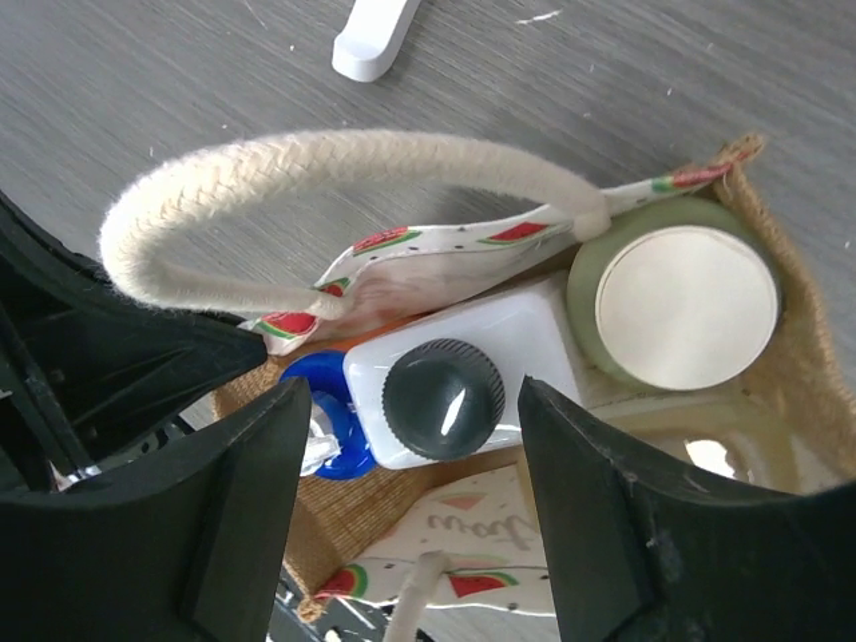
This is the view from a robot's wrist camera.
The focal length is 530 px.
Which direction and how far sideways to align the fingertips with the white bottle at (515, 335)? Tell me briefly.
Answer:
31 mm right or so.
Which direction and how far sideways to align the fingertips with the jar at (686, 301)? Tell me briefly.
Answer:
77 mm right or so.
Estimate the camera's range to the white bottle at (515, 335). Tell me briefly.
Answer:
That's 158 mm.
Forward distance along the gripper's axis, fingertips to the jar at (686, 301)? Tell me briefly.
Answer:
Around 17 mm to go.
